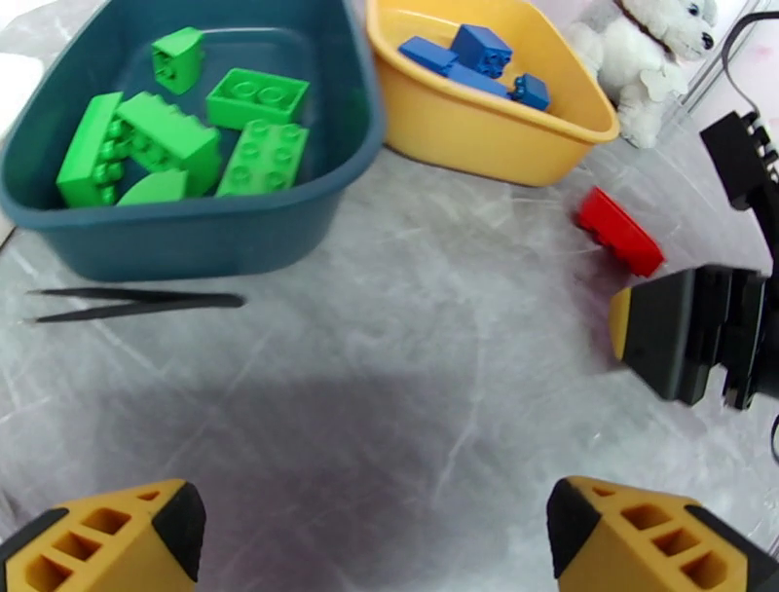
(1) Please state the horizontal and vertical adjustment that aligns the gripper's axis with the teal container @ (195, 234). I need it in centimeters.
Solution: You'd move 6.1 cm to the left and 4.9 cm up.
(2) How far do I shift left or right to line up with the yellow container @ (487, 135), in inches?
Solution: 2.1 in to the right, approximately.
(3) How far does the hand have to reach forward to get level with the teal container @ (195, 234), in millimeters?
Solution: Estimated 59 mm.
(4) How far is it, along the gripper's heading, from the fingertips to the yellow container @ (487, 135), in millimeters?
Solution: Around 153 mm forward.
